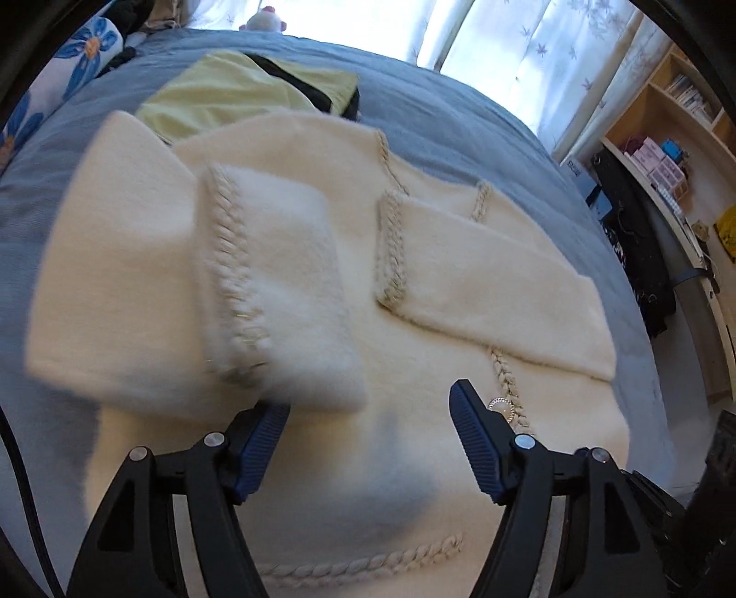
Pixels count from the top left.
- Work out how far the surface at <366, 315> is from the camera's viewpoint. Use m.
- Around 0.195 m.
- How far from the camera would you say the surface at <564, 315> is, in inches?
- Its depth is about 11.7 in.
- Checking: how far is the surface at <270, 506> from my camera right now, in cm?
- The surface at <270, 506> sits about 11.2 cm away.
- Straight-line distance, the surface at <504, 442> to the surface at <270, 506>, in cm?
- ~11.4 cm
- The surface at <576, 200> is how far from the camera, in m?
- The camera is 0.622 m from the surface at <576, 200>.
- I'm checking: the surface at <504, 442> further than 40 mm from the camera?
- yep
